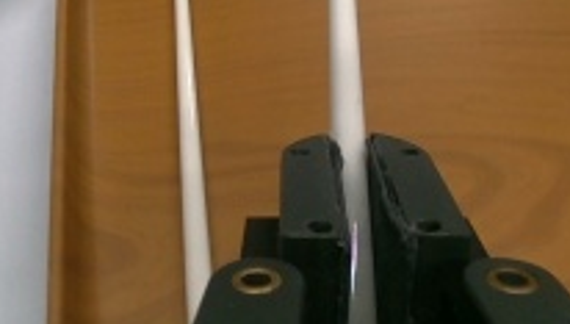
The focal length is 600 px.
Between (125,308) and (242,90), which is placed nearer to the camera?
(125,308)

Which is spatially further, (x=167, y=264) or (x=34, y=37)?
(x=34, y=37)

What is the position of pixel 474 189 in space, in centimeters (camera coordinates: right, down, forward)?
(5.4, 0.8, 17.2)

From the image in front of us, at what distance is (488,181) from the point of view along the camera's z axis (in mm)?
174

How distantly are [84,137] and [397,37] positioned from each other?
111 mm

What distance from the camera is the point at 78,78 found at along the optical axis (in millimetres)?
178

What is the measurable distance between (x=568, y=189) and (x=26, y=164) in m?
0.154

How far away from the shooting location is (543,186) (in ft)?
0.575

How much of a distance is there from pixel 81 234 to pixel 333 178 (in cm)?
8.0

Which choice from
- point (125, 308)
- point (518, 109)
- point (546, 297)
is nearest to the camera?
point (546, 297)

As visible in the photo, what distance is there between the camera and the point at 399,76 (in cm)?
19.8

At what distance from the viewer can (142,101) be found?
17.8cm

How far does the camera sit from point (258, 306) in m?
0.066

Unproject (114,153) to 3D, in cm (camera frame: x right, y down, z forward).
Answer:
(-4.7, -0.2, 16.5)

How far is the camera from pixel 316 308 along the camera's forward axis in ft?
0.255

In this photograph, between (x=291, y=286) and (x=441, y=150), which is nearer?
(x=291, y=286)

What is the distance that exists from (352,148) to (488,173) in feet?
0.242

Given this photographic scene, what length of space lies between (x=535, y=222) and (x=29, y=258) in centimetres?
13.4

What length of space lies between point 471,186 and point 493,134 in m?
0.024

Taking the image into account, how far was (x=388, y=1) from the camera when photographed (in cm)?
22.2

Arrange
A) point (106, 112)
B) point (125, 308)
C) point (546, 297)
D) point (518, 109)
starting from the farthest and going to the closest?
1. point (518, 109)
2. point (106, 112)
3. point (125, 308)
4. point (546, 297)

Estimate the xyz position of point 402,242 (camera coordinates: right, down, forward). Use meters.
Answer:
(0.015, 0.010, 0.078)

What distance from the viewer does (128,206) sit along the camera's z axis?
15.5 cm
